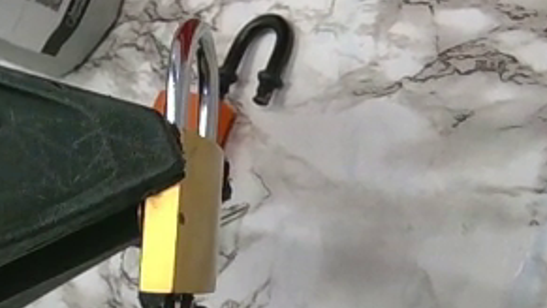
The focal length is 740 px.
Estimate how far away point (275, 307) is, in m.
0.277
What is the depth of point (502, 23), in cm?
23.3
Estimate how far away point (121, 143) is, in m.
0.134
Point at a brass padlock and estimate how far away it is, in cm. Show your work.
Location: (179, 245)
Endpoints: (177, 294), (194, 19)
Span in the image = sqrt((194 - 177)^2 + (294 - 19)^2) = 276 px
Actual span ≈ 5.5 cm
Distance = focal length * actual span / span in the image = 740 * 5.5 / 276 = 14.7 cm
